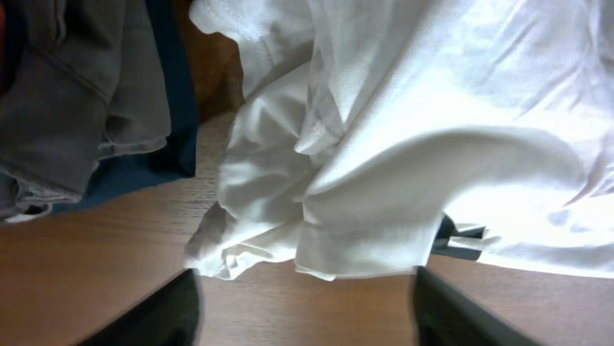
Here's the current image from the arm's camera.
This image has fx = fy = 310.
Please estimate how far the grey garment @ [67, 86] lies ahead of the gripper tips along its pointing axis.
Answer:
Around 3.2 cm.
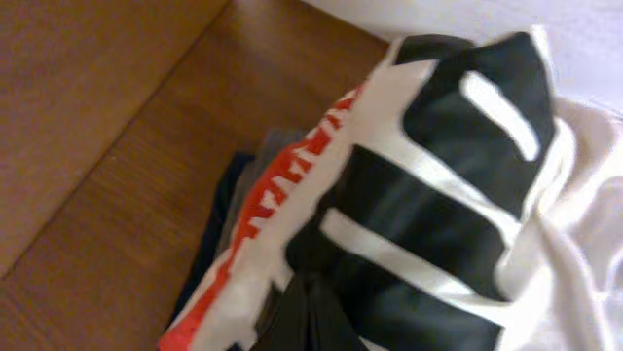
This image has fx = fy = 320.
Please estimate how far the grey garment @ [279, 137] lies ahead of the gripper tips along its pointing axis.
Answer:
Around 17.1 cm.
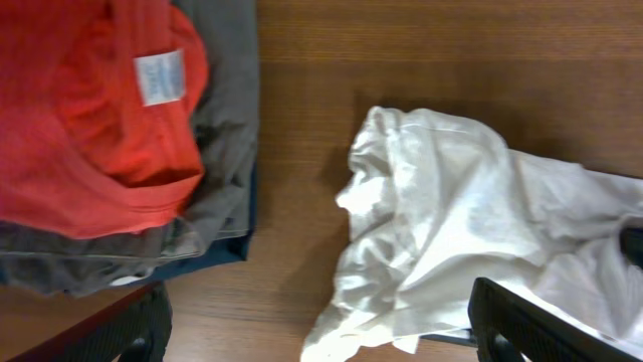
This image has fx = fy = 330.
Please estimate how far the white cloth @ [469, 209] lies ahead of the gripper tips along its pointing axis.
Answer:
Around 15.7 cm.
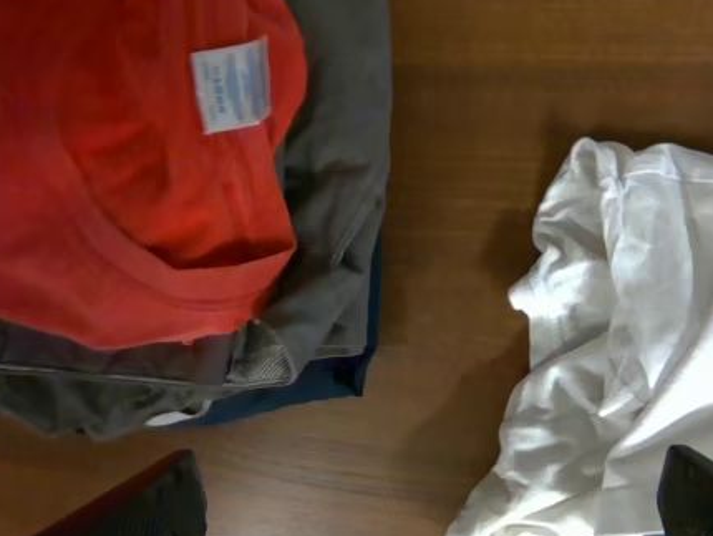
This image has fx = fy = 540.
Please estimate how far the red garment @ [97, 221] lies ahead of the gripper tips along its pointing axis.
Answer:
Around 16.0 cm.
